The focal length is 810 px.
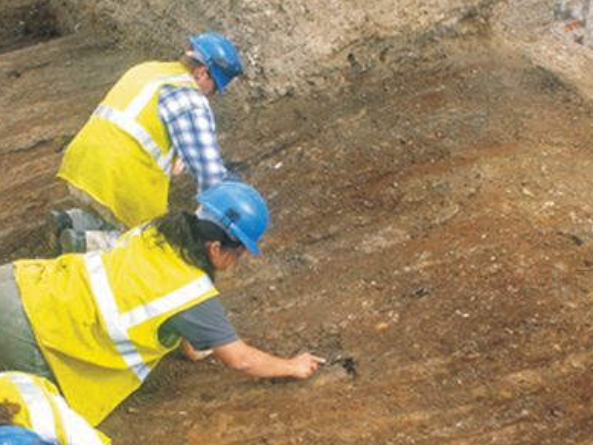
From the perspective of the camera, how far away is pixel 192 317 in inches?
110

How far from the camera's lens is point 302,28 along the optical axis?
174 inches

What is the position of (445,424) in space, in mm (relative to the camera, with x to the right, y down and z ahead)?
(574, 777, 3068)

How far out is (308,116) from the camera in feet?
15.0

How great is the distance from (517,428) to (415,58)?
257cm

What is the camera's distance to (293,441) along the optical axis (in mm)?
3024

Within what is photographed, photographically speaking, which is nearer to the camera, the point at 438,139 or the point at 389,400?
the point at 389,400

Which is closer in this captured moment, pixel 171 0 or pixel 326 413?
pixel 326 413

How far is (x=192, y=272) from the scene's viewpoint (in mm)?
2792

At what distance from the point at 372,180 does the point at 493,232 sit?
717 mm

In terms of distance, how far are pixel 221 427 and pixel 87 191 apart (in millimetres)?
1305

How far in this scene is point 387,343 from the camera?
3419mm

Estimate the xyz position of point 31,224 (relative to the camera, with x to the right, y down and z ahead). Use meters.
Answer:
(-1.42, 0.02, 4.36)

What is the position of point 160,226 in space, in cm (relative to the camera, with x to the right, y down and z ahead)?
(-48, 2, 286)

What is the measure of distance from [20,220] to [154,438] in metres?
1.79

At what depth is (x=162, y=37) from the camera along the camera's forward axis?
16.1 feet

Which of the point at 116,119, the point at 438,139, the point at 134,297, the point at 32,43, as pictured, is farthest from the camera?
the point at 32,43

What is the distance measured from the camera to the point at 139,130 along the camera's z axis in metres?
3.60

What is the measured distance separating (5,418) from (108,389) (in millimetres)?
686

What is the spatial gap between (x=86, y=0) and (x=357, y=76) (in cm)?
213

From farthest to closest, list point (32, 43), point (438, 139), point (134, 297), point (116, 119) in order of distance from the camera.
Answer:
point (32, 43) > point (438, 139) > point (116, 119) > point (134, 297)

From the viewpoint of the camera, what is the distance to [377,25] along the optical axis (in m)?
4.67

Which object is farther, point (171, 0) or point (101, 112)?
point (171, 0)
